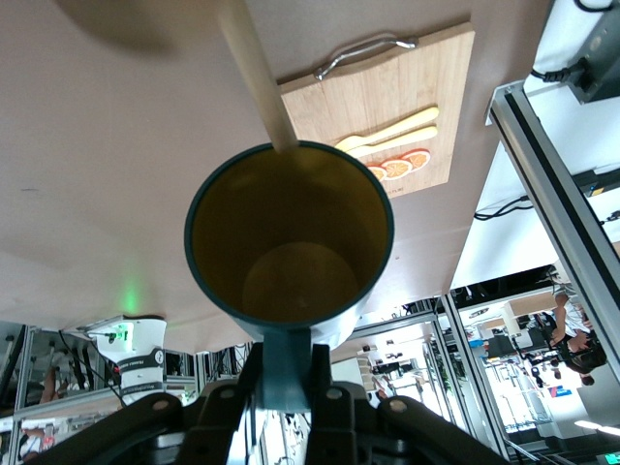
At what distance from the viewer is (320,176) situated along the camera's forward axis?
0.173 metres

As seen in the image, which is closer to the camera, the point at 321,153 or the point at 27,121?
the point at 321,153

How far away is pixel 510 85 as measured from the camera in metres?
0.505

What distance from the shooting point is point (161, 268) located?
831 mm

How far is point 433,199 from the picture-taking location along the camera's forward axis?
785mm

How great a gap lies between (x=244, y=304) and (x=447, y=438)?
0.129 metres

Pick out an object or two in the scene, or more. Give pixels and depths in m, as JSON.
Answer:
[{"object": "rack", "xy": [258, 77], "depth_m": 0.180}, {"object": "cup", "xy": [290, 232], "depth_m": 0.213}]

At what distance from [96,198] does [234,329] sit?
1.009 m

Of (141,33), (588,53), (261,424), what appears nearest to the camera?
(261,424)

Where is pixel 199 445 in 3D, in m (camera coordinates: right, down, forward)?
(-0.027, 0.049, 0.087)

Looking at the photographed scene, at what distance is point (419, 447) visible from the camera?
0.096 meters

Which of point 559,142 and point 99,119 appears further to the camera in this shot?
point 559,142

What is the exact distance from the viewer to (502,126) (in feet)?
1.694

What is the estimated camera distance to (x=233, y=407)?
0.362 ft

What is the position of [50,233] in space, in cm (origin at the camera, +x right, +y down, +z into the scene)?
(-43.8, -0.5, 62.1)

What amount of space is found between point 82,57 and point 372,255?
36.1 centimetres

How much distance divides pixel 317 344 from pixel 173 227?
23.01 inches

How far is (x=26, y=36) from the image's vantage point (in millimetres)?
333
